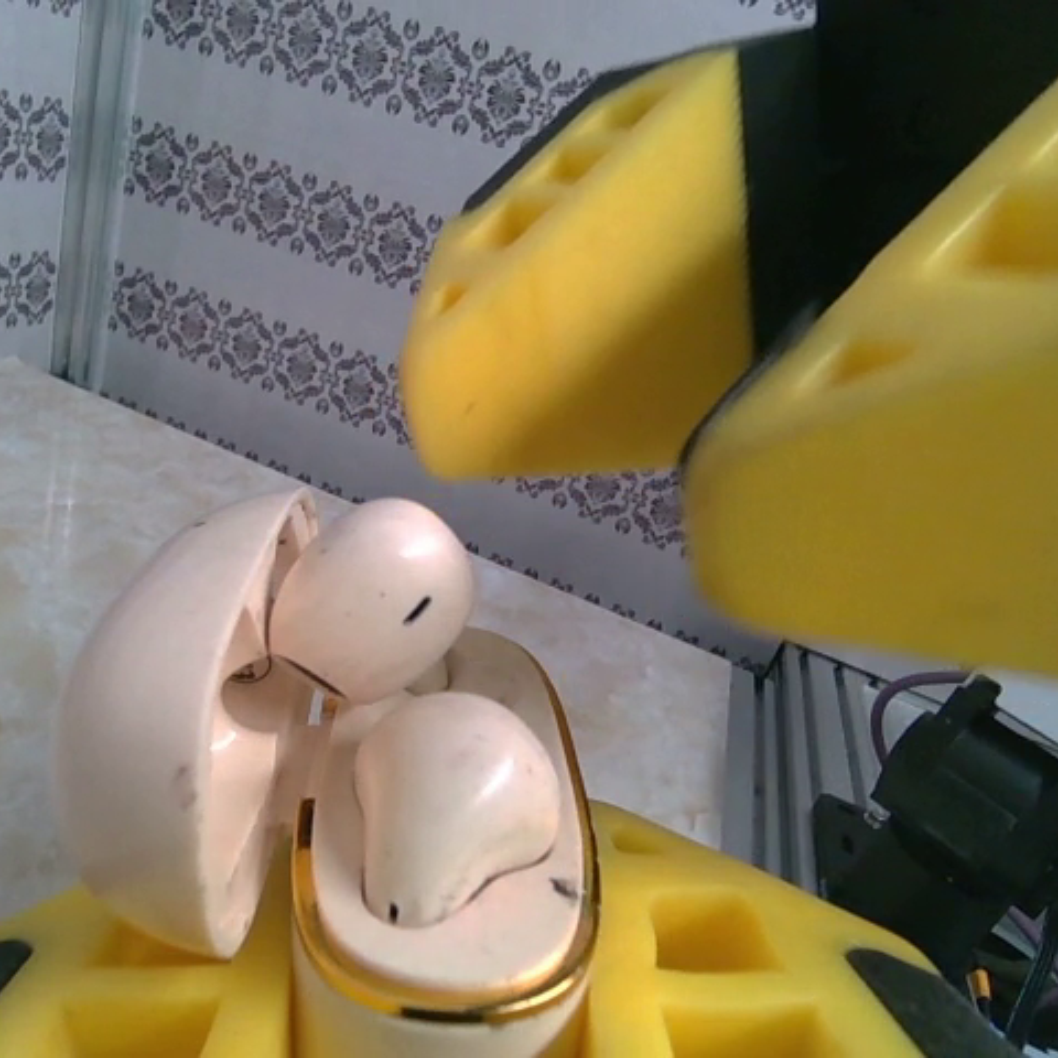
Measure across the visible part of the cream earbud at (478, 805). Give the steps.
True size ≈ 1.6 cm
Edge pixels: (362, 815), (558, 799)
Size in pixels = √((558 − 362)² + (815 − 799)²) = 197 px
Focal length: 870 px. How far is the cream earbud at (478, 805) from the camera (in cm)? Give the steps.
Depth = focal length × true size / size in pixels = 870 × 1.6 / 197 = 7.1 cm
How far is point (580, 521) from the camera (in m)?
0.77
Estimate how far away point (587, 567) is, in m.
0.78
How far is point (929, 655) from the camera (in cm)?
6.3
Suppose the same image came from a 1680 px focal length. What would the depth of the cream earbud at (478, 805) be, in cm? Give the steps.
Depth = focal length × true size / size in pixels = 1680 × 1.6 / 197 = 13.6 cm
